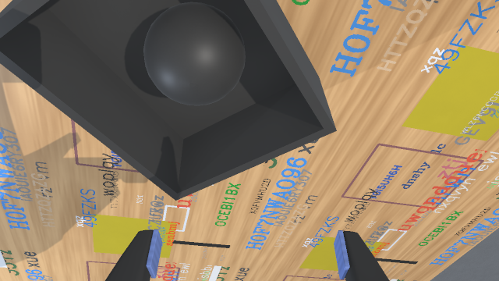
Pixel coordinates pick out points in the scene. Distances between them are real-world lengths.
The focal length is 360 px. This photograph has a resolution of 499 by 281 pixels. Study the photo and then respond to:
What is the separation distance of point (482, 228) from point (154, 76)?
0.481 m

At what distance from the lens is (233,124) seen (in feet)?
1.031

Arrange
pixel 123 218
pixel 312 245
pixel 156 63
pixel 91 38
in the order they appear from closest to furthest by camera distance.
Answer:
pixel 156 63
pixel 91 38
pixel 123 218
pixel 312 245

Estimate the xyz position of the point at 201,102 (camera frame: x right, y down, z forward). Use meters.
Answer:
(-0.031, -0.025, 0.235)

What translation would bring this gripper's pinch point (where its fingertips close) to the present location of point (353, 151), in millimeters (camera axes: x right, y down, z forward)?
(107, -23, 237)

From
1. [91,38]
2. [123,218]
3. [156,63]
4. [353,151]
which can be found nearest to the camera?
[156,63]

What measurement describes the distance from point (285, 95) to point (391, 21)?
0.096 metres

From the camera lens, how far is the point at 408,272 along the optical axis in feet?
1.863

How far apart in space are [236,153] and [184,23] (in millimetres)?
113

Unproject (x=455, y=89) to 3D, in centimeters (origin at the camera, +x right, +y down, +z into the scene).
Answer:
(18.2, -4.5, 32.0)

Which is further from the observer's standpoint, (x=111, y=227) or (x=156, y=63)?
(x=111, y=227)

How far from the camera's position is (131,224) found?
0.440 m

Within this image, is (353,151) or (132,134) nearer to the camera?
(132,134)

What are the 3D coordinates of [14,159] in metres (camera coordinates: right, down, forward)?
(-0.228, 0.018, 0.352)

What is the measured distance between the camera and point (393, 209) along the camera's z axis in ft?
1.460

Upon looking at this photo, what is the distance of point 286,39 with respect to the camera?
217 millimetres

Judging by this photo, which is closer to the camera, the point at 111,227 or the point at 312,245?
the point at 111,227

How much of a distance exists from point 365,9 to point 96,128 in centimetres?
20.7

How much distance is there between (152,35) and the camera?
218 mm

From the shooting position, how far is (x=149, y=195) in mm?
401

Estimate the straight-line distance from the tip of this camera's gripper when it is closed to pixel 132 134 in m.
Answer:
0.173

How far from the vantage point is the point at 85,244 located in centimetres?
46.6

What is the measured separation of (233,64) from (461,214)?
0.393m

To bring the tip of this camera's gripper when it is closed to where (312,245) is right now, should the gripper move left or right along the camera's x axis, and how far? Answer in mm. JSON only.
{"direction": "right", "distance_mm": 86}

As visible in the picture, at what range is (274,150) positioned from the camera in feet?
0.874

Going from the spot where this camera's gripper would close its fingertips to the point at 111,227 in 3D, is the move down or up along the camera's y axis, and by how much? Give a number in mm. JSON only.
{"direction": "down", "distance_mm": 71}

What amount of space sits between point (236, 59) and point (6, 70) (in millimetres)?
192
